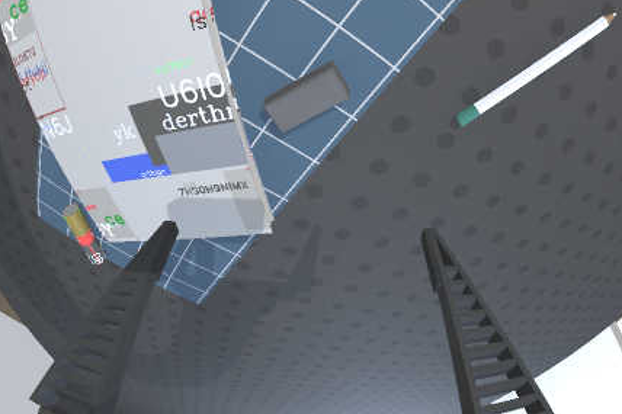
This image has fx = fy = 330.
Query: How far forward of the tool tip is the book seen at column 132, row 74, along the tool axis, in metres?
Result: Along the tool axis, the book seen at column 132, row 74 sits beyond the tool tip by 0.091 m.
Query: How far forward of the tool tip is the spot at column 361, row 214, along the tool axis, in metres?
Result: Along the tool axis, the spot at column 361, row 214 sits beyond the tool tip by 0.107 m.
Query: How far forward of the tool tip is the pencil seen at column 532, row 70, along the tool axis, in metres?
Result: Along the tool axis, the pencil seen at column 532, row 70 sits beyond the tool tip by 0.102 m.
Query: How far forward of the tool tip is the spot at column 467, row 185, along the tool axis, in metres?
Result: Along the tool axis, the spot at column 467, row 185 sits beyond the tool tip by 0.108 m.
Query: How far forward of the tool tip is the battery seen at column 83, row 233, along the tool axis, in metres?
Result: Along the tool axis, the battery seen at column 83, row 233 sits beyond the tool tip by 0.087 m.
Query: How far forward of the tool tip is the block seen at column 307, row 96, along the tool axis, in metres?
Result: Along the tool axis, the block seen at column 307, row 96 sits beyond the tool tip by 0.091 m.
